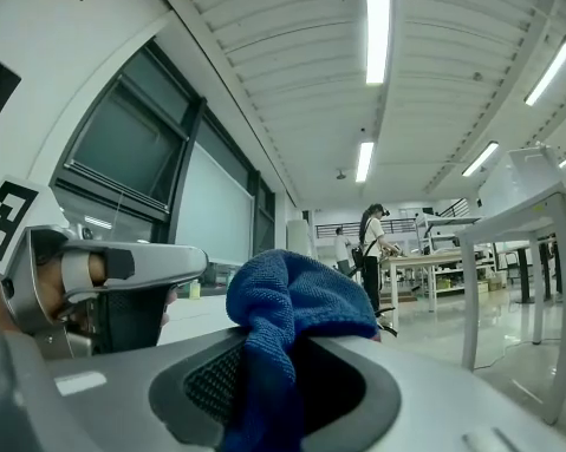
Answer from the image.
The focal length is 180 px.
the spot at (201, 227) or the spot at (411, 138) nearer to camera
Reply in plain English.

Of the spot at (411, 138) and the spot at (201, 227), the one nearer the lens is the spot at (201, 227).

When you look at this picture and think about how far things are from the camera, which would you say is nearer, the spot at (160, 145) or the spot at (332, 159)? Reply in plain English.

Between the spot at (160, 145) and the spot at (332, 159), the one more in the foreground is the spot at (160, 145).

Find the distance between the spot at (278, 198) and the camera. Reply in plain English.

In camera coordinates, the spot at (278, 198) has a depth of 4.02 metres.

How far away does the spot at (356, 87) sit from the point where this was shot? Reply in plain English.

The distance between the lens and the spot at (356, 87) is 1.90 metres.

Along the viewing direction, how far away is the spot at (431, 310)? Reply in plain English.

Measured from the camera, the spot at (431, 310) is 1.94 metres away.

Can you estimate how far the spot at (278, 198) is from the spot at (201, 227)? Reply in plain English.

The 3D distance between the spot at (201, 227) and the spot at (278, 198) comes to 2.40 metres.

